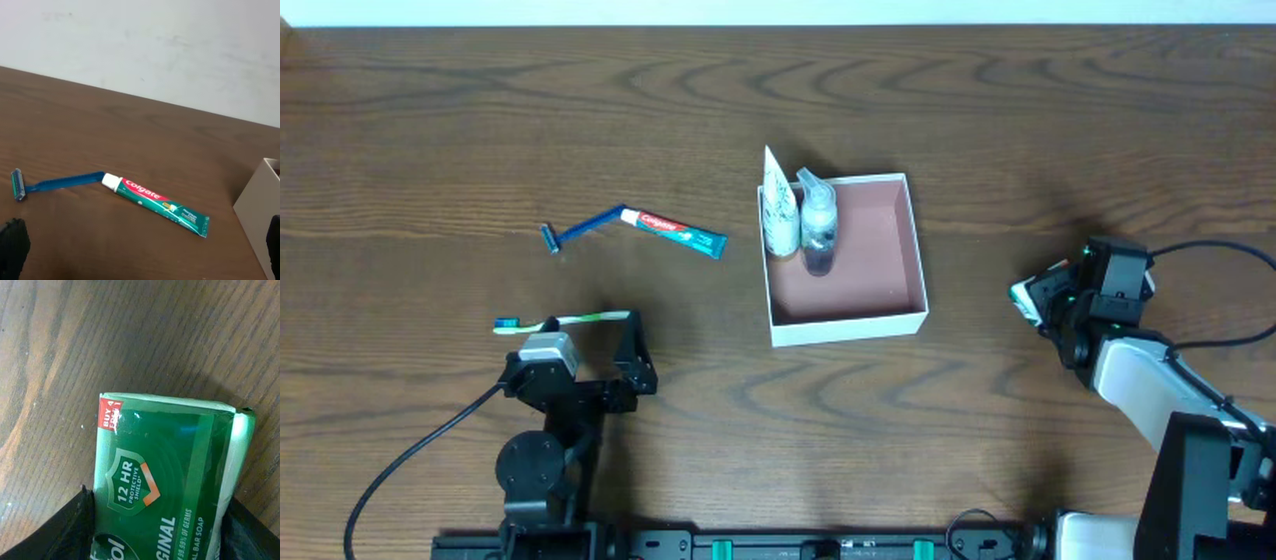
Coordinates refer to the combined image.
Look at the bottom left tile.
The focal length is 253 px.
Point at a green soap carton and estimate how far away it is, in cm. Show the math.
Position in the image: (165, 474)
Edge pixels: (94, 475), (236, 484)
Apparent span = sqrt((236 - 94)^2 + (484 - 475)^2) = 142 px
True span ≈ 4.6 cm
Depth = focal length * true span / apparent span = 253 * 4.6 / 142 = 8.2 cm
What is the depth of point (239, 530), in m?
0.070
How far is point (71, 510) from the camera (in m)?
0.074
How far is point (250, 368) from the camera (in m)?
0.092
